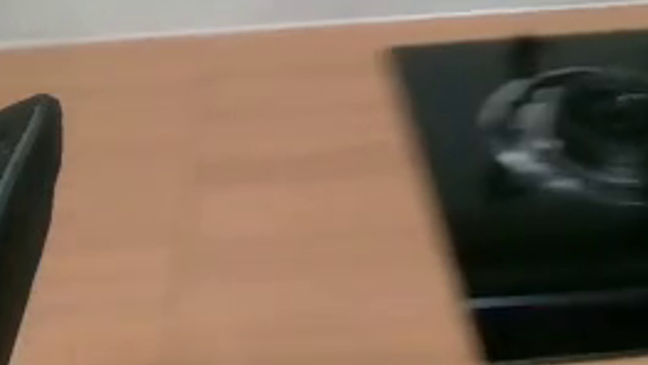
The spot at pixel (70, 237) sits 0.611m from the camera.
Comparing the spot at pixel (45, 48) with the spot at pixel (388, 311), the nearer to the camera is the spot at pixel (388, 311).
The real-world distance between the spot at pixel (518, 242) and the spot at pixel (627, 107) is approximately 0.202m.
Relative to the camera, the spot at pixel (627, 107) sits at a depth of 0.706m.
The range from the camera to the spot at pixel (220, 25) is 0.892m.
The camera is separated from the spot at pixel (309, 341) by 0.519m.
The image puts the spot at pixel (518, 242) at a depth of 0.591m.
